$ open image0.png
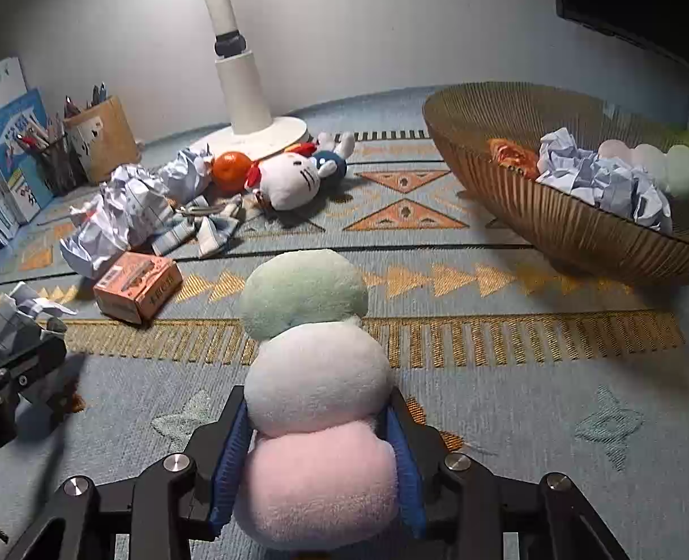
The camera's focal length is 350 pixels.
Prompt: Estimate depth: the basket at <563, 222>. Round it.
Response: 5 inches.

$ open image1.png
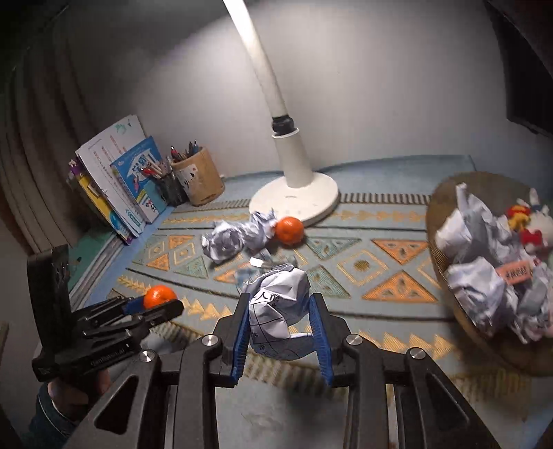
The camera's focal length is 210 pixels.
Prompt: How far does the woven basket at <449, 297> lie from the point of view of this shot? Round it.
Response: It's roughly 4 inches from the lens.

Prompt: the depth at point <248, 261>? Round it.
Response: Looks like 12 inches.

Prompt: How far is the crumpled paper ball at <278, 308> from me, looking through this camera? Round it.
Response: Maybe 4 inches.

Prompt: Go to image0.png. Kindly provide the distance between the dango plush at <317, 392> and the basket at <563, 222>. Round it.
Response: I'd say 5 inches.

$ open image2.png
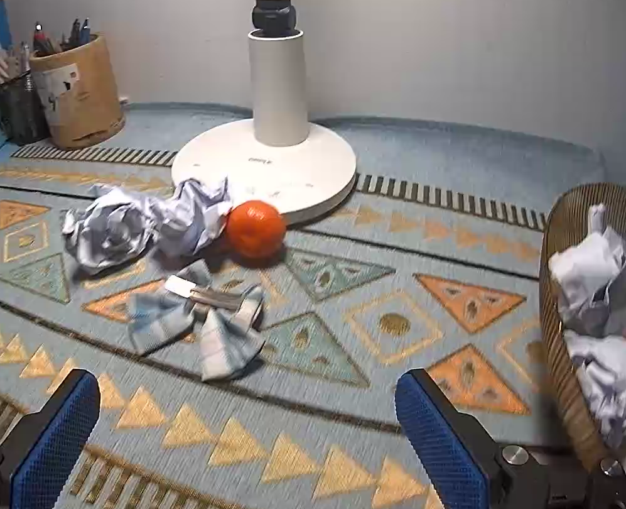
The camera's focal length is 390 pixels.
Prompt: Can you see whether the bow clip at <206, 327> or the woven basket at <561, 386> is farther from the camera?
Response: The bow clip.

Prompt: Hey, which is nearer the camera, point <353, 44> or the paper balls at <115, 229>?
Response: It's the paper balls at <115, 229>.

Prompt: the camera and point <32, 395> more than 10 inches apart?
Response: No.

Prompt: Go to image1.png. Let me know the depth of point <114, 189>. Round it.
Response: Its depth is about 17 inches.

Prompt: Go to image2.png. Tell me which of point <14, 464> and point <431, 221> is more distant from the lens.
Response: Farther: point <431, 221>

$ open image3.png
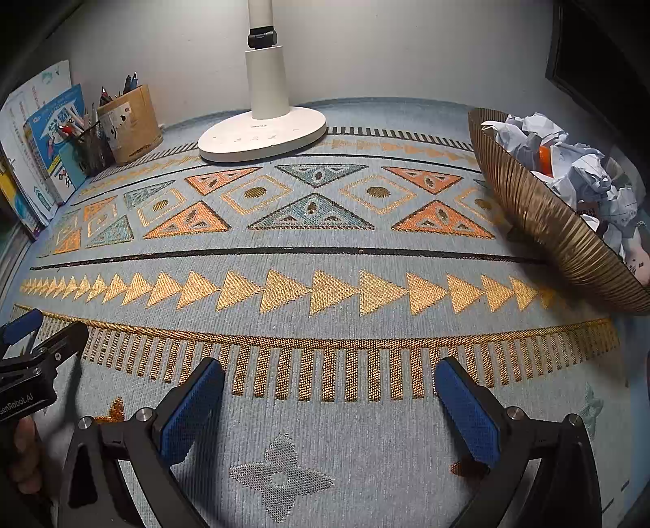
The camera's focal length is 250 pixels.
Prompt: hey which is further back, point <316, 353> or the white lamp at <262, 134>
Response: The white lamp at <262, 134> lies farther out.

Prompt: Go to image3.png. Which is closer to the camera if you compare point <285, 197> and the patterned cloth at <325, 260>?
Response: The patterned cloth at <325, 260> is the nearer one.

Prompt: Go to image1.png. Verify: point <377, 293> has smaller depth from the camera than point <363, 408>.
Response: No.

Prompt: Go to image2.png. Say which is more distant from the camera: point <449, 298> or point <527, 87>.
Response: The more distant is point <527, 87>.

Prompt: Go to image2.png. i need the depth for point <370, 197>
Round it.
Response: Its depth is about 12 inches.

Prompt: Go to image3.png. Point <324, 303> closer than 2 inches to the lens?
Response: No.

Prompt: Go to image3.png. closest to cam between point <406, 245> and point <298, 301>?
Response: Looks like point <298, 301>.

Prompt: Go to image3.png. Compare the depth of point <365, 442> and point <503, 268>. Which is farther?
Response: Point <503, 268> is farther.

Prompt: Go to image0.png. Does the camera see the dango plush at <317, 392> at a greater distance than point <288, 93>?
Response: No.

